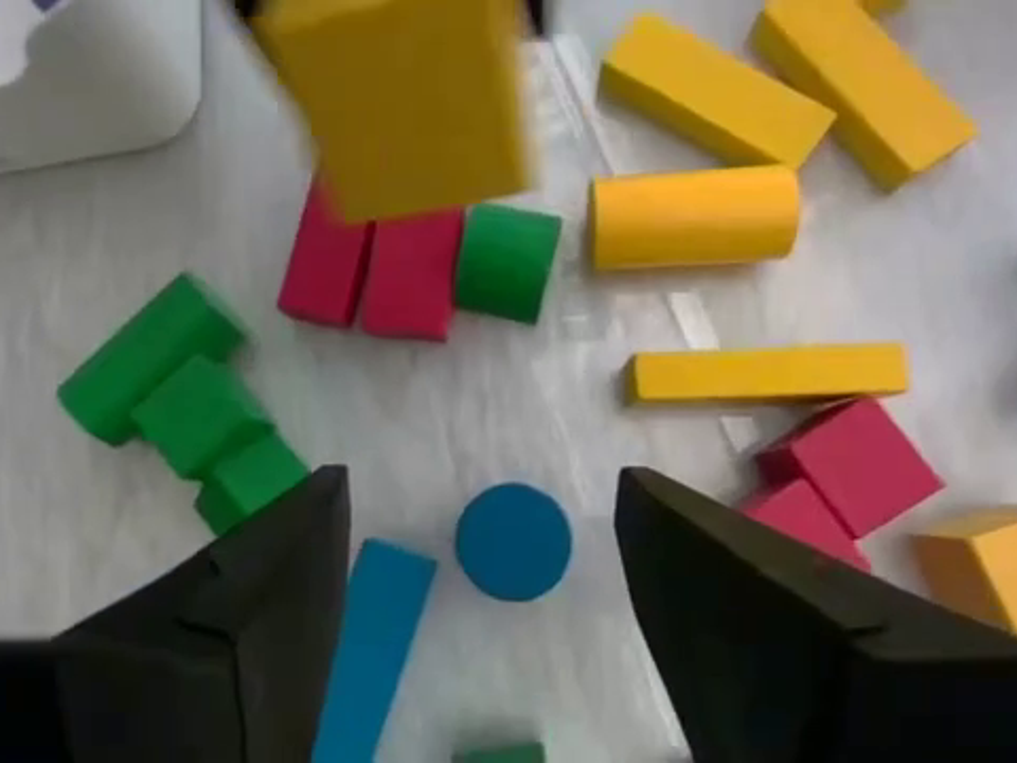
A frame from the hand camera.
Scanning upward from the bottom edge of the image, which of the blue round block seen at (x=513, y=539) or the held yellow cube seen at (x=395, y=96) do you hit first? The blue round block
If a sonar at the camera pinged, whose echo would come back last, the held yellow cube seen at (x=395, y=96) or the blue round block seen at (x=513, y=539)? The blue round block
